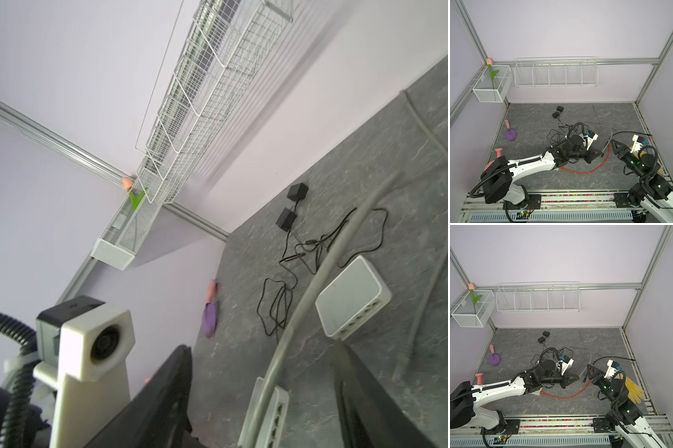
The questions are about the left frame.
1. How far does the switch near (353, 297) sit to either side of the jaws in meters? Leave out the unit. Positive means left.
-0.130
